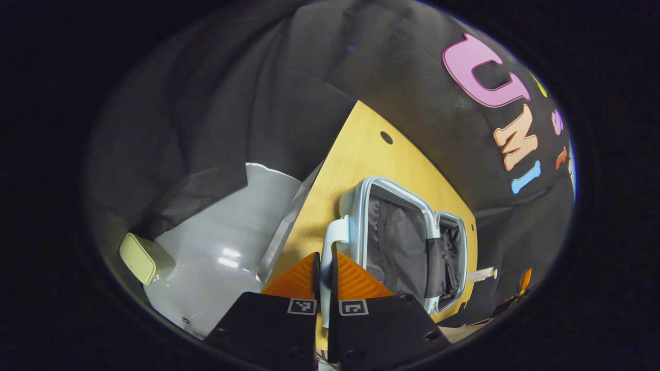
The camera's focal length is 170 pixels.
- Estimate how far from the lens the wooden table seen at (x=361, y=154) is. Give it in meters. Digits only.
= 0.373
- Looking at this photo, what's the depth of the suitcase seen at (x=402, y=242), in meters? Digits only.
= 0.255
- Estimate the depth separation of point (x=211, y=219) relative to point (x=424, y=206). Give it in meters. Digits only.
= 0.394
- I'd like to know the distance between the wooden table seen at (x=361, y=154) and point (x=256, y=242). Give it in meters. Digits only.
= 0.745
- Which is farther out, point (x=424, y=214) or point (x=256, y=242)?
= point (x=256, y=242)
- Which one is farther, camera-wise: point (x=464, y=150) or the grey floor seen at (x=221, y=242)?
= grey floor seen at (x=221, y=242)
